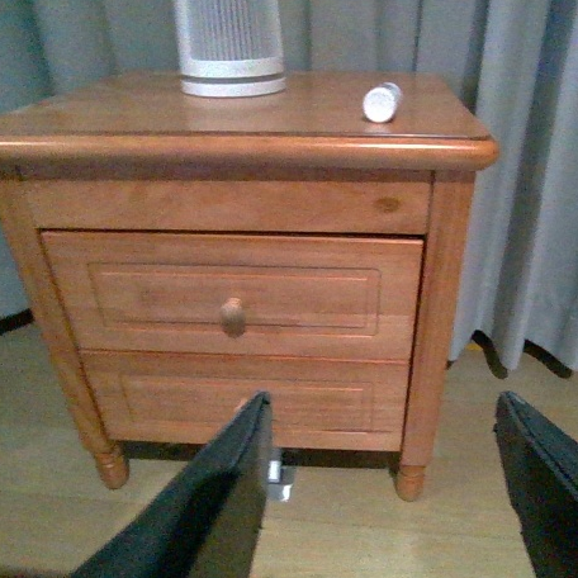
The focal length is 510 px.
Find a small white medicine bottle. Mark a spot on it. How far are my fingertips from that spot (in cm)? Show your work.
Where the fingertips would meet: pixel (382, 409), depth ≈ 10.0 cm
Small white medicine bottle: pixel (383, 102), depth ≈ 45.5 cm
Ahead = object depth - fingertip depth = 45.5 - 10.0 = 35.5 cm
Right of the fingertips ≈ 2.9 cm
Down from the fingertips ≈ -19.8 cm
Total distance = sqrt(ahead^2 + right^2 + down^2) = sqrt(35.5^2 + 2.9^2 + (-19.8)^2) = 40.8 cm
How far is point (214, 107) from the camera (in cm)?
53.2
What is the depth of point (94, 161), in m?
0.450
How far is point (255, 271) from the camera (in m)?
0.513
